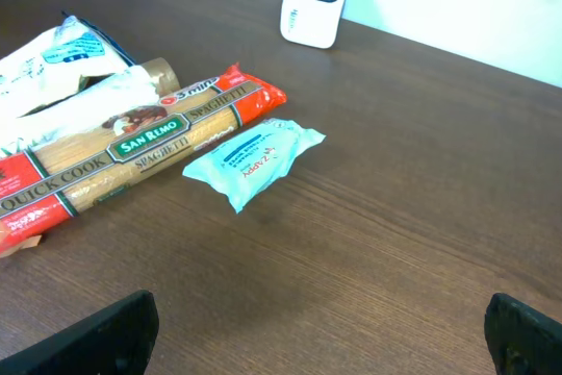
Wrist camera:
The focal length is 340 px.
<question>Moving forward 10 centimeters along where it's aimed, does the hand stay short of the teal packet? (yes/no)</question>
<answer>Yes</answer>
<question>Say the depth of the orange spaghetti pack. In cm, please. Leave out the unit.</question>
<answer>28.8</answer>
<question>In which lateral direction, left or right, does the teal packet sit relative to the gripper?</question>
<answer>left</answer>
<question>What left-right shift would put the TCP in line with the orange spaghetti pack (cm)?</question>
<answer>left by 22.9</answer>
